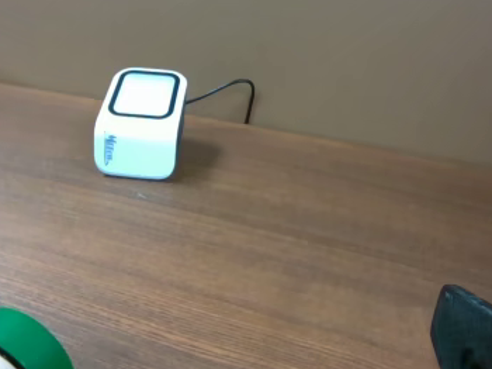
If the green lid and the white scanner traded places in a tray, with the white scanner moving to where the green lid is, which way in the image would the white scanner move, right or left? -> left
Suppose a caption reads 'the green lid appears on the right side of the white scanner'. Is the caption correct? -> no
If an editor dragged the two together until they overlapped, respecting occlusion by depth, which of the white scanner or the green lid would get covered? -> the white scanner
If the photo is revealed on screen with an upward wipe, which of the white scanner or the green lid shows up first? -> the green lid
